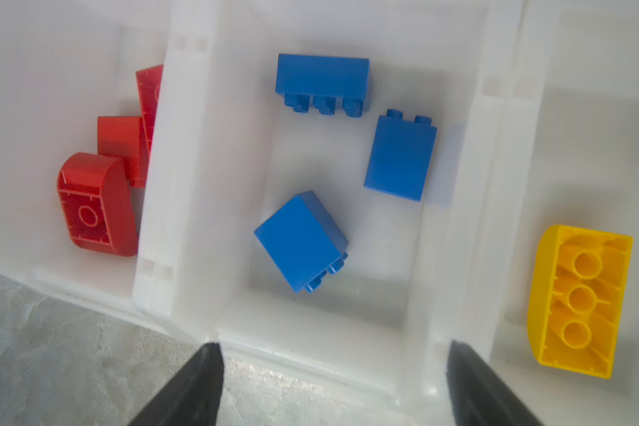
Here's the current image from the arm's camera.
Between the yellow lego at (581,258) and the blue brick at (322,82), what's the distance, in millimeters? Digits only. 150
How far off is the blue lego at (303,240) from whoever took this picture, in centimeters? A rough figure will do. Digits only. 17
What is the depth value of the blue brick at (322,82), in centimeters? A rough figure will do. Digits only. 16
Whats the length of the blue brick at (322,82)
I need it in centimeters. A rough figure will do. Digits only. 5
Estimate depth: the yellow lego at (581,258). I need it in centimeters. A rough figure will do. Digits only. 16
